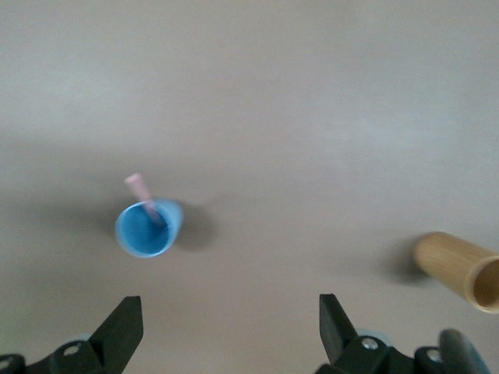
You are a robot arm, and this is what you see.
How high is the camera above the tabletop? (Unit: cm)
50.6 cm
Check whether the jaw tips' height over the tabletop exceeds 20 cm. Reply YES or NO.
YES
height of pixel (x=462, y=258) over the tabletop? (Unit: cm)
9.3 cm
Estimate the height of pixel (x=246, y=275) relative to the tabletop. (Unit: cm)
0.0 cm
